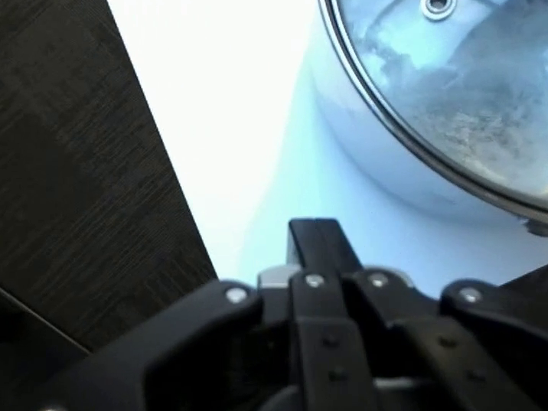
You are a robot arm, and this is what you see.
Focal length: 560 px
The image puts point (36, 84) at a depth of 98.4cm.
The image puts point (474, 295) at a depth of 12.5cm.
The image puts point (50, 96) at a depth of 98.7cm.
